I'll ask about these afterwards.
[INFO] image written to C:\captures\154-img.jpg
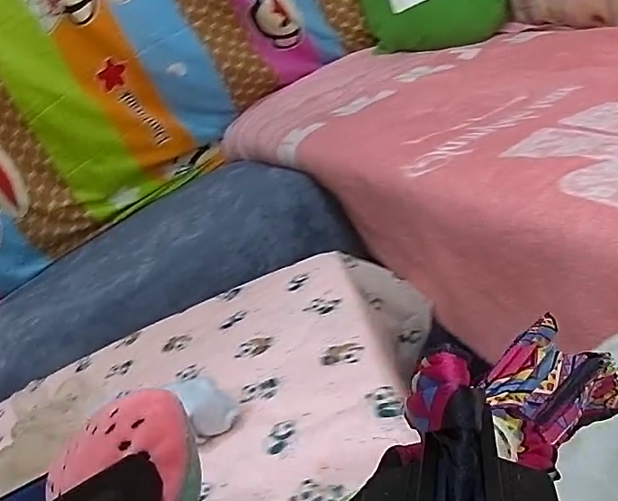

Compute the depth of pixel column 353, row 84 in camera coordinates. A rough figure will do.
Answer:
45 inches.
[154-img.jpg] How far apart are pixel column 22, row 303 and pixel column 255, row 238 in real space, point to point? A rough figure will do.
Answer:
20 inches.
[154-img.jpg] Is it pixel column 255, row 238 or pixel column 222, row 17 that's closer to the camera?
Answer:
Pixel column 255, row 238.
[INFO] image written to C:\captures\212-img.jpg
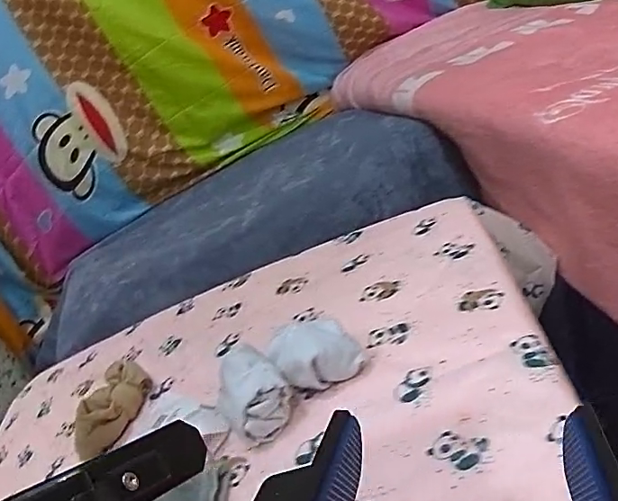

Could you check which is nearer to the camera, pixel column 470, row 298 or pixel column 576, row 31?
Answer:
Pixel column 470, row 298.
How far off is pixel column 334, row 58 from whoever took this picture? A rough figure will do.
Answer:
47 inches.
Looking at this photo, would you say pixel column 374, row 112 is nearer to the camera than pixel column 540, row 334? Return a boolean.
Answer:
False
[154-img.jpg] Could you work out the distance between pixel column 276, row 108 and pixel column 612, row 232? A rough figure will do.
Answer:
36 inches.
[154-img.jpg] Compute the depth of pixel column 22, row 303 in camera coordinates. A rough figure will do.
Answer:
39 inches.
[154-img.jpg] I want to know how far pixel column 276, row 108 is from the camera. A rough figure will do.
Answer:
47 inches.
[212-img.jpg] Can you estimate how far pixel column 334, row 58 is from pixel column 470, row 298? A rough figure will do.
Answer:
35 inches.
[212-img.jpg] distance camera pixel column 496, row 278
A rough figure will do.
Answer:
17 inches.
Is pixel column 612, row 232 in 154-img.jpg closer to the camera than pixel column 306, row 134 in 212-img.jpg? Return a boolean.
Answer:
True
